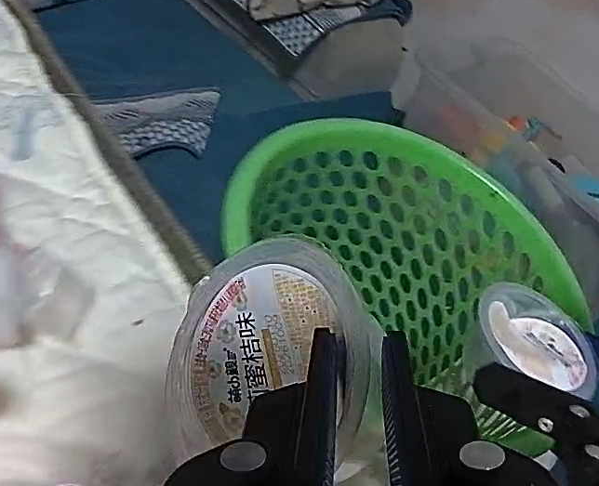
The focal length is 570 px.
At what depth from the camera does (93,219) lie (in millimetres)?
296

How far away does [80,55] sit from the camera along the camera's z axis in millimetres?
934

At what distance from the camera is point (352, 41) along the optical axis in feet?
3.219

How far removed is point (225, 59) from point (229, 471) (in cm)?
105.8

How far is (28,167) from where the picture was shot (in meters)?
0.304

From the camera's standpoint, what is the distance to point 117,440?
0.717 feet

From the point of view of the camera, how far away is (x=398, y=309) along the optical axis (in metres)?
0.531

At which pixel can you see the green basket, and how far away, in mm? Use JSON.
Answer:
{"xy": [401, 212], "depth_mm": 479}

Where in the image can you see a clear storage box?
(559, 165)

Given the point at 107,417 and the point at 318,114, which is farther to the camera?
the point at 318,114

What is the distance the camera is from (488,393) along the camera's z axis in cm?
20.8

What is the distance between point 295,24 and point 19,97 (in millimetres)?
706

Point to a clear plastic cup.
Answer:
(261,353)

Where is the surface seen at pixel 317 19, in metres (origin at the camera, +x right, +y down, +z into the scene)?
(0.027, -0.389, 0.942)

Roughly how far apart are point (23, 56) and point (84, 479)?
1.025ft

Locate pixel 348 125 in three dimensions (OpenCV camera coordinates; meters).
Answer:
(0.036, -0.086, 0.416)

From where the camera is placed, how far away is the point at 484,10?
3.080 feet

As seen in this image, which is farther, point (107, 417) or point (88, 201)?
point (88, 201)

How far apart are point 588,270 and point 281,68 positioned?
2.187ft

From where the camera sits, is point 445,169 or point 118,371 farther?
point 445,169
